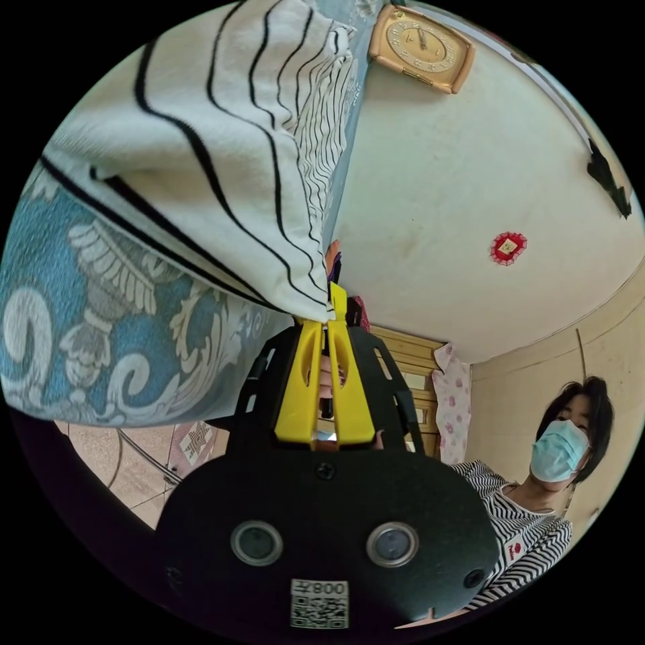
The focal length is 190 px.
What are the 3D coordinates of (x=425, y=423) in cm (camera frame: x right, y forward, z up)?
(164.5, 259.8, -156.1)

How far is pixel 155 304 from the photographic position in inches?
3.76

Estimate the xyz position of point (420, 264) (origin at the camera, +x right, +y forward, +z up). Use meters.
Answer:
(0.984, 1.744, 0.655)

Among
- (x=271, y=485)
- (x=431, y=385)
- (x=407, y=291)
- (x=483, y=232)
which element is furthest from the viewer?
(x=431, y=385)

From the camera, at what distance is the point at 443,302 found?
2.206 meters

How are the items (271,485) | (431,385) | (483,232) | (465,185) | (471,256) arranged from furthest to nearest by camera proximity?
(431,385) → (471,256) → (483,232) → (465,185) → (271,485)

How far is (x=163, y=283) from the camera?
0.098 m

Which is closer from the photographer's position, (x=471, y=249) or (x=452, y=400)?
(x=471, y=249)

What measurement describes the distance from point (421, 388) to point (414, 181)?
2.917m

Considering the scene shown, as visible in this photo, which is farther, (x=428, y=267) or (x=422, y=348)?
(x=422, y=348)

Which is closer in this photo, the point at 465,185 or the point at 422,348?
the point at 465,185

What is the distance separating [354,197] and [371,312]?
179.1 cm

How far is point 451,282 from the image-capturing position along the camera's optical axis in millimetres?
1837

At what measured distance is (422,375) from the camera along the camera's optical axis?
292.3 cm

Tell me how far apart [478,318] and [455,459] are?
233.7 cm

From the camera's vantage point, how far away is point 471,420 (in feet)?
8.564

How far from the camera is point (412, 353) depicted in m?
3.061

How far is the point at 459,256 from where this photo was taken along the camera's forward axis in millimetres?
1499

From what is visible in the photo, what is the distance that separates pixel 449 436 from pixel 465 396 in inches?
33.94

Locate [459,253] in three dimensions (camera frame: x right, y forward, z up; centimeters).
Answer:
(129.9, 146.2, 71.4)

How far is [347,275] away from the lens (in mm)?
2155

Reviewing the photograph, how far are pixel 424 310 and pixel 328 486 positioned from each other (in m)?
2.831

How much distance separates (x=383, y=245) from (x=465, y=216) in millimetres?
800
